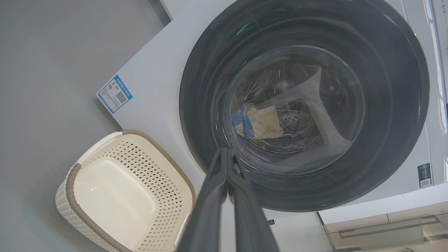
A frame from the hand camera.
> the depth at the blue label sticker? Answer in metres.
about 0.379 meters
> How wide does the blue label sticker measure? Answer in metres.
about 0.056 meters
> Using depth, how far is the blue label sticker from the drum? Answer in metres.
about 0.405 meters
